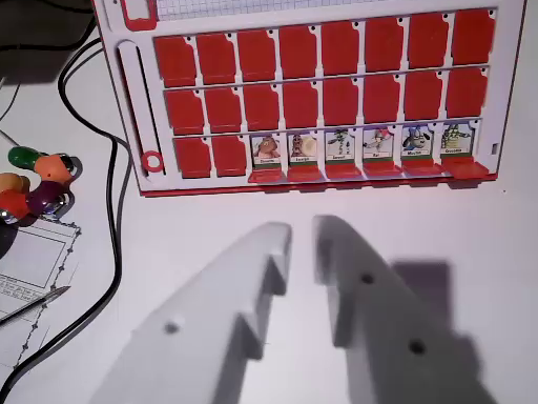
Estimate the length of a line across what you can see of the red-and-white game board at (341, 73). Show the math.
True size ~ 30.9 cm
Endpoints: (110, 73), (514, 73)
Size in pixels = 514 - 110 = 404 px
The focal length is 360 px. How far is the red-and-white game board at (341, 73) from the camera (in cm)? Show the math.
Distance from the camera = focal length * true size / size in pixels = 360 * 30.9 / 404 = 27.5 cm
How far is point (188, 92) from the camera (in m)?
0.291
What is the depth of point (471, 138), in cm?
29.7
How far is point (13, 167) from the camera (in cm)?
35.9
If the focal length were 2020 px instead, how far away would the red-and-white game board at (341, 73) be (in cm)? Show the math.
Distance from the camera = focal length * true size / size in pixels = 2020 * 30.9 / 404 = 154.5 cm
